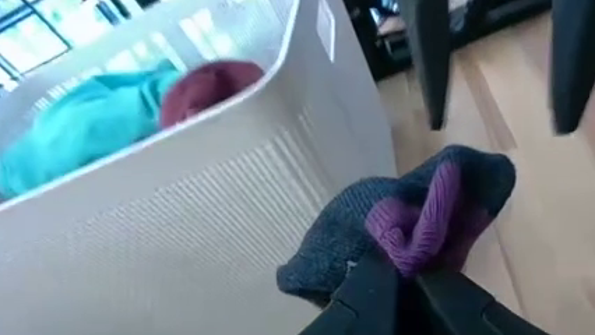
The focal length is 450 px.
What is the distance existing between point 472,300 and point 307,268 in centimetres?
5.4

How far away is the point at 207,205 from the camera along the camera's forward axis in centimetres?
24.5

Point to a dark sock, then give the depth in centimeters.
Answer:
(400,226), 9.8 centimeters

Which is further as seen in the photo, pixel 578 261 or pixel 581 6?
pixel 578 261

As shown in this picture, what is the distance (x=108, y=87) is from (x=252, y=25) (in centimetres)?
15.1

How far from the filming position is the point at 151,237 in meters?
0.27

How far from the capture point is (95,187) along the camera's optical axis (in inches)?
9.32

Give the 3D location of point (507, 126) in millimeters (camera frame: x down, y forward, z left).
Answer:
(-40, 417, -204)

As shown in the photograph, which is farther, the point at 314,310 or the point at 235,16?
the point at 235,16

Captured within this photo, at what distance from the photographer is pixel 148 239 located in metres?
0.27

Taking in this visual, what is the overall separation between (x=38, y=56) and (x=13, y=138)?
4.87 metres

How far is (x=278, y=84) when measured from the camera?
20.5 centimetres

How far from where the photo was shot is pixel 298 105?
8.56 inches

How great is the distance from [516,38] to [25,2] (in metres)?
5.07

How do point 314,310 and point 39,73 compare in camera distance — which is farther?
point 39,73

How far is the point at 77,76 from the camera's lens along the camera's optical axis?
0.54 meters

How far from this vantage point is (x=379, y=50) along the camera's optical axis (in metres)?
0.59

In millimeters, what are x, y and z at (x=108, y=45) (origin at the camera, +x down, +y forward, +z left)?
(-129, 515, 198)
